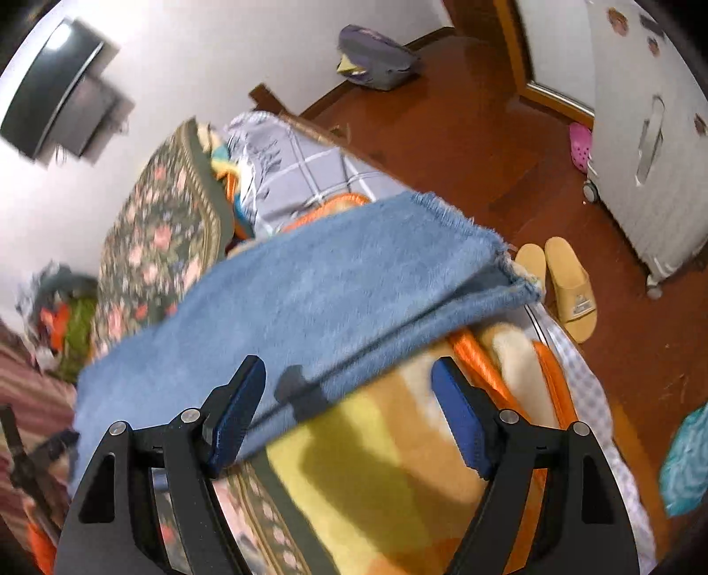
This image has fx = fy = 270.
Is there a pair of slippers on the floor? Yes, there is.
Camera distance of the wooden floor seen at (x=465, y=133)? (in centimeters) About 80.2 cm.
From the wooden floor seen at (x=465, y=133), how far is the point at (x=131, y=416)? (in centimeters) About 112.8 cm.
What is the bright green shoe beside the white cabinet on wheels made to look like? The shoe beside the white cabinet is pink, not green, and it has small holes in it.
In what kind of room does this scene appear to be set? Bedroom
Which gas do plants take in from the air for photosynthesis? Carbon dioxide
